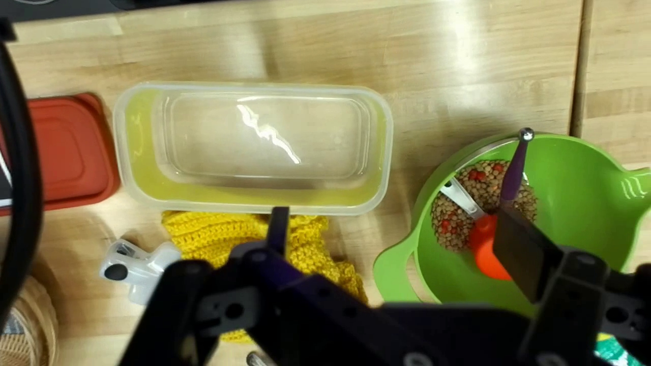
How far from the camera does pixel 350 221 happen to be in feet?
1.36

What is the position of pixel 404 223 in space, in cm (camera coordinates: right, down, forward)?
(8.6, 4.4, 41.5)

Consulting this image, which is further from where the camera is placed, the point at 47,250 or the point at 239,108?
the point at 47,250

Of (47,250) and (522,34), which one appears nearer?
(522,34)

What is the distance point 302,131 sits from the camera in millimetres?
385

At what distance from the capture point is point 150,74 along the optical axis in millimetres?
371

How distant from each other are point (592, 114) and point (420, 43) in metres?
0.19

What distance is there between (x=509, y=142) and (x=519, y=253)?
0.18m

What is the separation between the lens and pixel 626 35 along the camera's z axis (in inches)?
13.93

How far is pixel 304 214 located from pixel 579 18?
318 millimetres

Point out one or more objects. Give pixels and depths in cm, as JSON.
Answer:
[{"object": "plastic lunch box", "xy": [249, 195], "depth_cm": 38.1}, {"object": "green bowl", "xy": [574, 203], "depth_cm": 37.0}, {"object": "crumpled knitted cloth", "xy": [203, 234], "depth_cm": 39.7}]

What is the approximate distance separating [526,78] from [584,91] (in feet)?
0.20

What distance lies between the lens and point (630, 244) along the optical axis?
1.052ft

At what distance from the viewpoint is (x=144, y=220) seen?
41.8 cm

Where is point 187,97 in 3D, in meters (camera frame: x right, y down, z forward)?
(-0.140, -0.087, 0.376)

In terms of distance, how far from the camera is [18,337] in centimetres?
42.9

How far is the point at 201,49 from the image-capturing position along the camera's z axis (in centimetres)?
36.3
